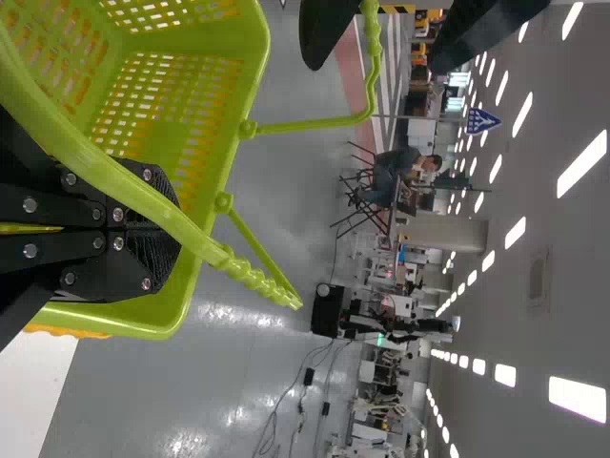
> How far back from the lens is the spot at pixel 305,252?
3.79 meters.
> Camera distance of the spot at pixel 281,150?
2.92 meters.
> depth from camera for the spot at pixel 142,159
0.39 meters.
